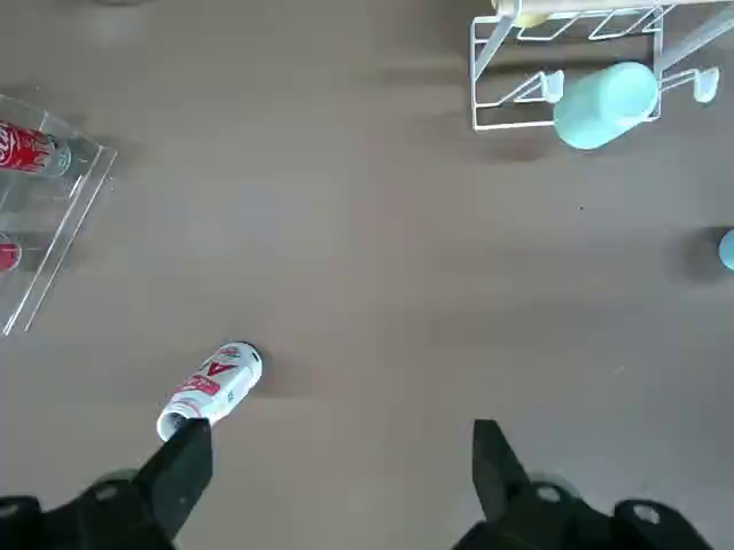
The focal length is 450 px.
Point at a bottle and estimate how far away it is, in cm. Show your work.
Position in the image: (227, 375)
Edges: (191, 375), (227, 414)
Apparent size = √((227 - 191)² + (414 - 375)²) = 53 px
True size ≈ 5.7 cm
Distance = focal length · true size / apparent size = 450 · 5.7 / 53 = 48.4 cm
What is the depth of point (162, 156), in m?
0.582
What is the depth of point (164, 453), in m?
0.119
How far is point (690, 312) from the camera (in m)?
0.585
